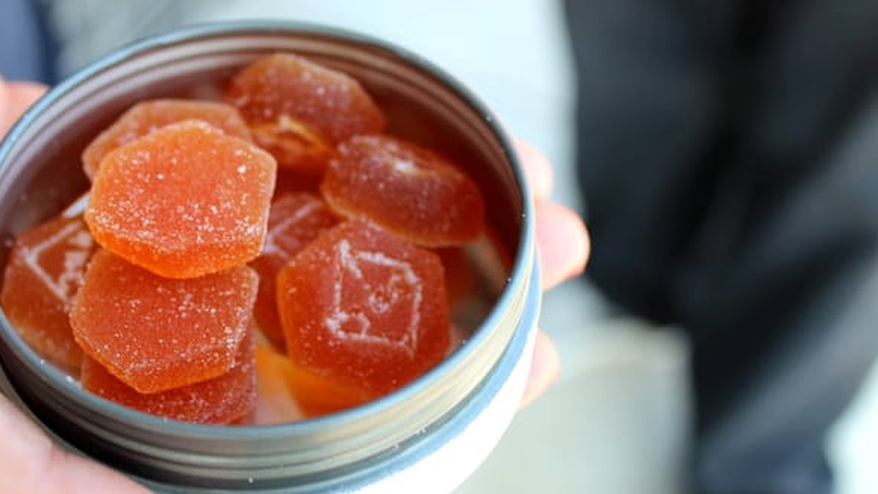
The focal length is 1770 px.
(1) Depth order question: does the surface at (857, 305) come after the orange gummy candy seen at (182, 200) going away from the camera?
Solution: yes
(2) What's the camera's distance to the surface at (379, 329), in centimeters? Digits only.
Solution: 21.9
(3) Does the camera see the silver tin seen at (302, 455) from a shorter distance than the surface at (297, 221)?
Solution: yes
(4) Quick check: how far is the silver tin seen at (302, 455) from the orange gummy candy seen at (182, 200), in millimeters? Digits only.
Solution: 38
